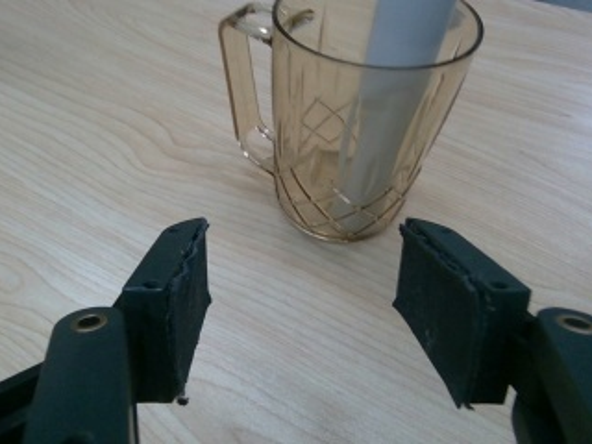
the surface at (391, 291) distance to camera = 0.193 m.
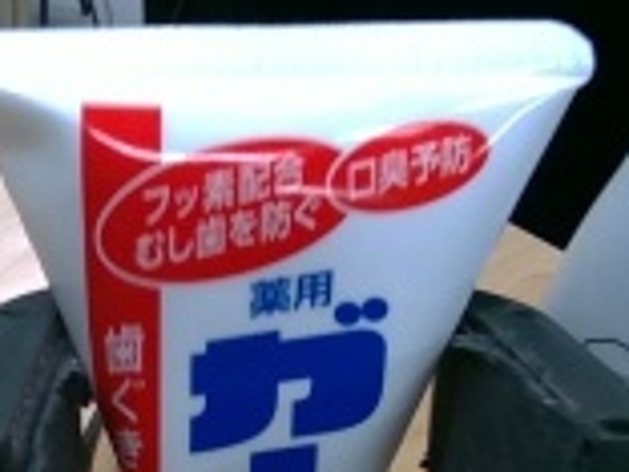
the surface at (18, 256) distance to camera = 0.305 m.
